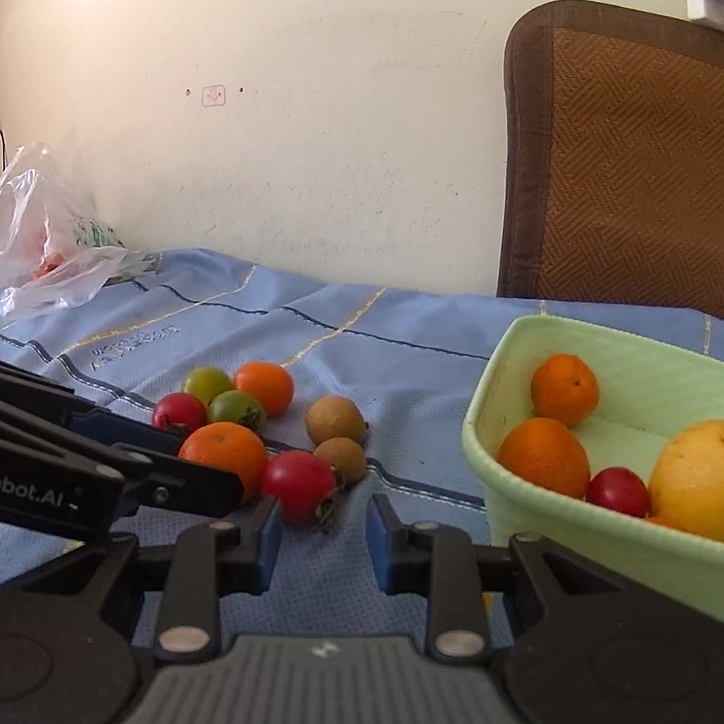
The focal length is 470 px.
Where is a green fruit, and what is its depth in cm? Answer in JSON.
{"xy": [236, 407], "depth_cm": 21.5}
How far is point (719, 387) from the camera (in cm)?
19.5
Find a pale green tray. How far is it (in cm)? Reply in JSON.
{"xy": [657, 387], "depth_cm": 21.8}
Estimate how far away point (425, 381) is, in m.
0.285
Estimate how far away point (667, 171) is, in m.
0.264
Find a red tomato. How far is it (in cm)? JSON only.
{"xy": [295, 478], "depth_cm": 17.1}
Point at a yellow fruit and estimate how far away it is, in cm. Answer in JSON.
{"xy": [713, 484], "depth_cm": 12.0}
